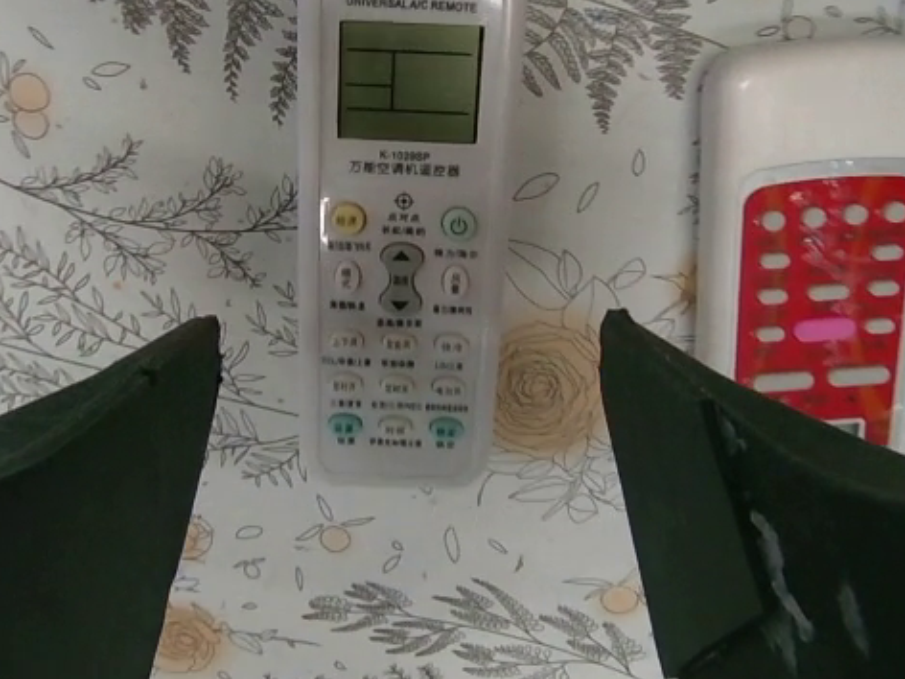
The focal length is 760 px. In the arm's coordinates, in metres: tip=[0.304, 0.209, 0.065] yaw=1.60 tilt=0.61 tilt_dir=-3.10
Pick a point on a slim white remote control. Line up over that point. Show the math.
Slim white remote control: at (823, 133)
Where the gripper would land: (412, 291)
Offset right in the image: about 0.094 m
Offset up in the image: about 0.035 m
Image right, in the arm's axes = (cos(yaw), sin(yaw)) = (cos(1.60), sin(1.60)) = (-0.029, 1.000)
Image up, in the arm's axes = (-sin(yaw), cos(yaw)) = (-1.000, -0.029)
Move = offset right * image right + offset up * image up = 0.094 * (-0.029, 1.000) + 0.035 * (-1.000, -0.029) = (-0.038, 0.093) m
Goal = tip + move = (0.304, 0.209) + (-0.038, 0.093) = (0.266, 0.302) m
Distance to move = sqrt((-0.038)^2 + 0.093^2) = 0.100 m
Already lined up (within 0.02 m)? 0.100 >= 0.02, so no
